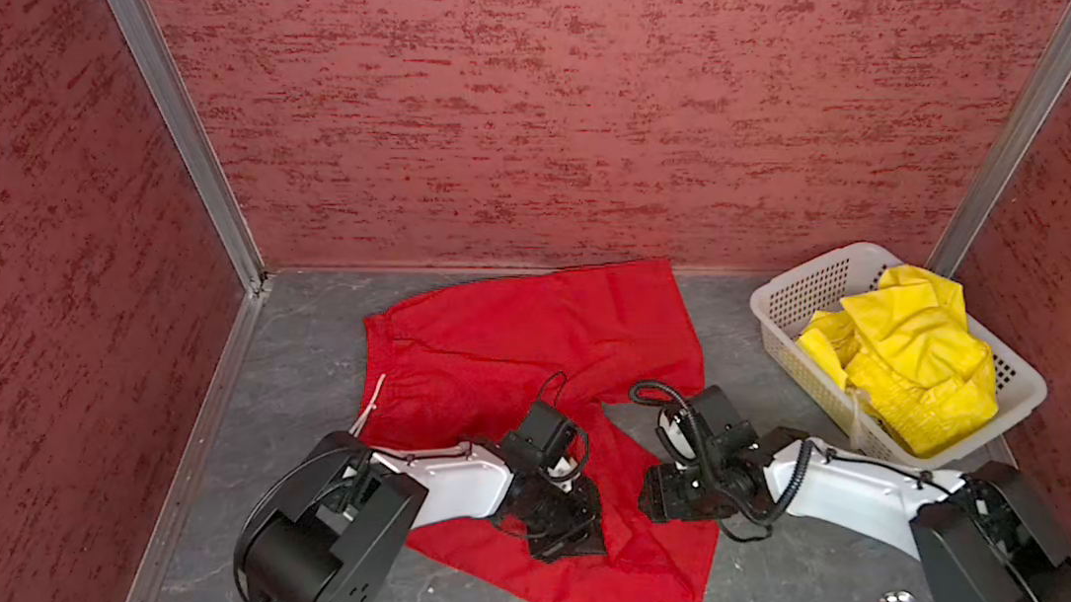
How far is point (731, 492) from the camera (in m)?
0.689
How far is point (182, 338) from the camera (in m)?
1.061
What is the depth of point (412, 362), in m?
1.094
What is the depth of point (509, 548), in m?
0.878
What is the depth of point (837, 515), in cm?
62.1
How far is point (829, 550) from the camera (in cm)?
92.6
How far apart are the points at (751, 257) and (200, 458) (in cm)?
93.8
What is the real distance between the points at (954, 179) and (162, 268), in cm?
119.9
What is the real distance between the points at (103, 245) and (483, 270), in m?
0.575
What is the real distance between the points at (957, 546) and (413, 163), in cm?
89.4
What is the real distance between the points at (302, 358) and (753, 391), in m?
0.702
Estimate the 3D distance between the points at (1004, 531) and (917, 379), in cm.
46.4
